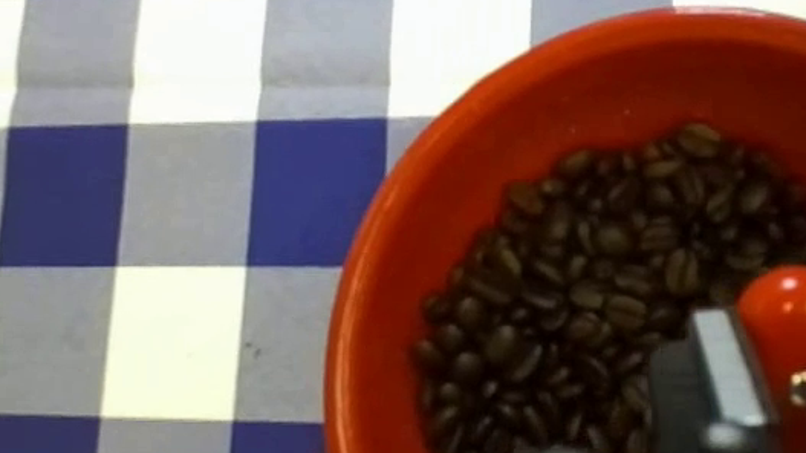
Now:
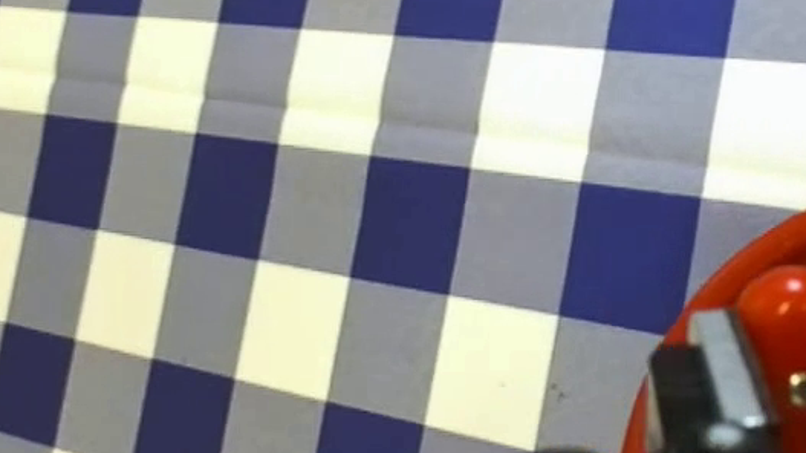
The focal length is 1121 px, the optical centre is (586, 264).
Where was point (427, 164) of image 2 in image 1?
[77, 127]
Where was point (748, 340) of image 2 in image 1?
on the gripper
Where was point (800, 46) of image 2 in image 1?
out of view
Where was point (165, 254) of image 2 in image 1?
out of view
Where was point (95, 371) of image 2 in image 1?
out of view
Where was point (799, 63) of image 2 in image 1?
out of view
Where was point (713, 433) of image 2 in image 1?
on the gripper
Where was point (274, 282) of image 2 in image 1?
out of view
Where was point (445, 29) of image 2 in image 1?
out of view
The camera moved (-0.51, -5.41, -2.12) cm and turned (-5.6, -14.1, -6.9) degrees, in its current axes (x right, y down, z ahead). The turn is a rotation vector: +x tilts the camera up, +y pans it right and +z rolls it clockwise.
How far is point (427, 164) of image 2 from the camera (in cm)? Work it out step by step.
Match in image 1: (77, 127)
Lens distortion: small
Corrected for the turn = (77, 127) rotated by (5.6, 14.1, 6.9) degrees = (400, -13)
Shift in y = -13 - 164 = -177 px
Pixels from centre = -13 - 264 = -277 px
Depth = (focal length * move down - pixels from centre * move ahead) / shift = (1121 * (-5.41) - (-277) * (-2.12)) / (-177) = (-6064.61 - 587.24) / (-177) = -6651.85 / (-177) = 37.6 cm
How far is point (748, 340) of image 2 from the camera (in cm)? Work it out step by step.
Match in image 1: it moves with the camera, so can't triangulate
Depth: about 16.4 cm
